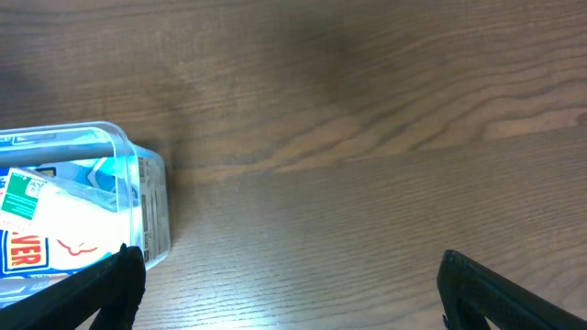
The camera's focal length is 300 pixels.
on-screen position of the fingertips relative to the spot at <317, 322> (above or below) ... Above.
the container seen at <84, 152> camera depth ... 0.270 m.
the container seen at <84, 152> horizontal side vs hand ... Left.
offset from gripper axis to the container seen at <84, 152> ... 0.190 m to the left, then 0.032 m down.
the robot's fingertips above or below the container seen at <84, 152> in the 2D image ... Below.
